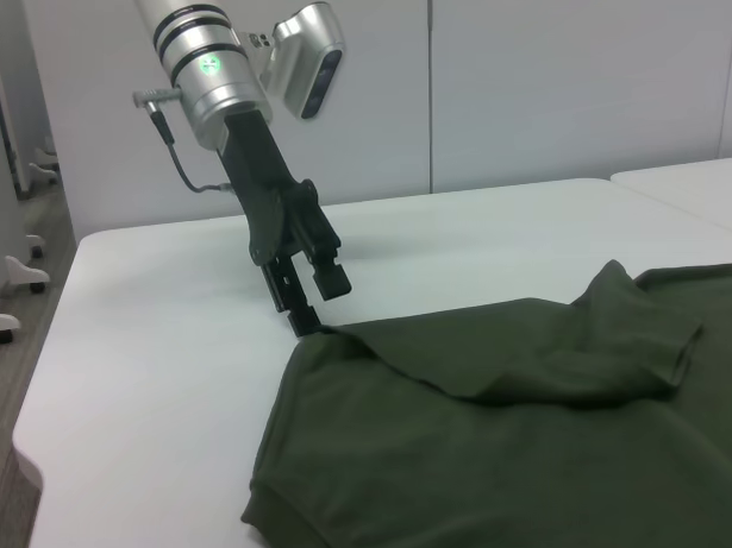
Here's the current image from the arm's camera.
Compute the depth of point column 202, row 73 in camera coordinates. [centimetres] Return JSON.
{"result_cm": 49}
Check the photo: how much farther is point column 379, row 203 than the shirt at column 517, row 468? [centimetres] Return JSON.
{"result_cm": 48}
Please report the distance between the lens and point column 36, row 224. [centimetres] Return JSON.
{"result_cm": 274}
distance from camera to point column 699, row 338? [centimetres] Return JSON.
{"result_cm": 46}
